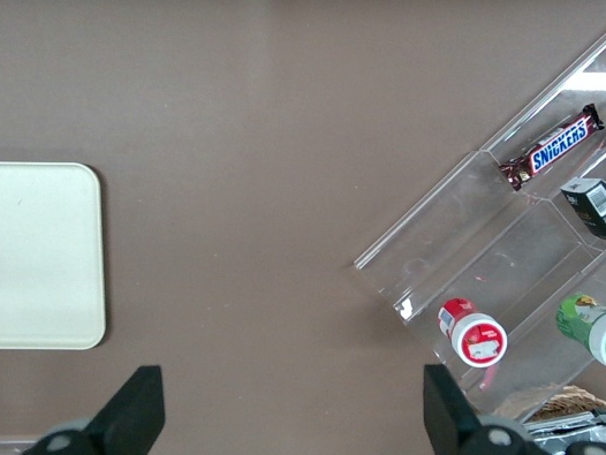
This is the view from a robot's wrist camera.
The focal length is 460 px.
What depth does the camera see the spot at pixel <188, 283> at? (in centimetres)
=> Its depth is about 62.6 cm.
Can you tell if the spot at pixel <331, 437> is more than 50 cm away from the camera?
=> Yes.
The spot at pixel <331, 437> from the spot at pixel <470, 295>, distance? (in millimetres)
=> Roughly 275 mm.
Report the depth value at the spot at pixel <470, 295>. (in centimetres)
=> It's about 60.1 cm away.
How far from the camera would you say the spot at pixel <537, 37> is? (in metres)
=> 0.567 m from the camera.
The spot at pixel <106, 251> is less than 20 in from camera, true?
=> No.
